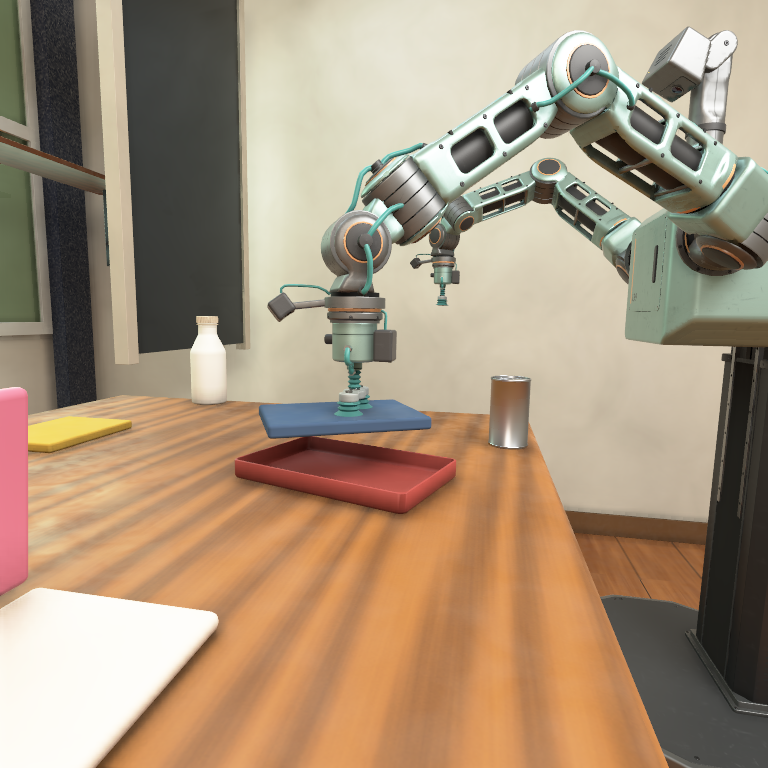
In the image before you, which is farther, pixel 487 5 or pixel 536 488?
pixel 487 5

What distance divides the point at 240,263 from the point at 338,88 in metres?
0.927

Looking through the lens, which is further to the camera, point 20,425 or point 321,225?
point 321,225

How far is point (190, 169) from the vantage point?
1.902 m

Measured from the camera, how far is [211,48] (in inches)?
79.00

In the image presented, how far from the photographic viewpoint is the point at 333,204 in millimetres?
2414

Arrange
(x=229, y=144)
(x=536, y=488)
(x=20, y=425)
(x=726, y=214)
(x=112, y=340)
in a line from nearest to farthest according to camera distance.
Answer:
(x=20, y=425) < (x=536, y=488) < (x=726, y=214) < (x=229, y=144) < (x=112, y=340)

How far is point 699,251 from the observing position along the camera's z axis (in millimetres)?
807

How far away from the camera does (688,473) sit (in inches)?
88.74

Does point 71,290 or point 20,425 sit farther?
point 71,290

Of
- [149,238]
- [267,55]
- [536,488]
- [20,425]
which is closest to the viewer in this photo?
[20,425]

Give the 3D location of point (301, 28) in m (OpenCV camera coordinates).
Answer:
(-0.380, -1.639, 2.340)

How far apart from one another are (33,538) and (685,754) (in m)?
1.047

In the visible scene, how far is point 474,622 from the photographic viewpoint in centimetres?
31.2

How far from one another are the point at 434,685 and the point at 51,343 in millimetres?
2907

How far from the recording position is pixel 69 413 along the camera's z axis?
0.928 metres

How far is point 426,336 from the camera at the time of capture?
240.6cm

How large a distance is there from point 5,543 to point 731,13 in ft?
9.221

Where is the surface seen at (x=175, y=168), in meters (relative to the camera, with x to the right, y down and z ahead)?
(-0.744, -0.769, 1.812)

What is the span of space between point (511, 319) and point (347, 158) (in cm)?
107.1

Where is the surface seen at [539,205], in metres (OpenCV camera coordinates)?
(0.685, -0.786, 2.235)

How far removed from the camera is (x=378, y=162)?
1.847 ft

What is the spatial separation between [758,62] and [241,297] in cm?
233.5
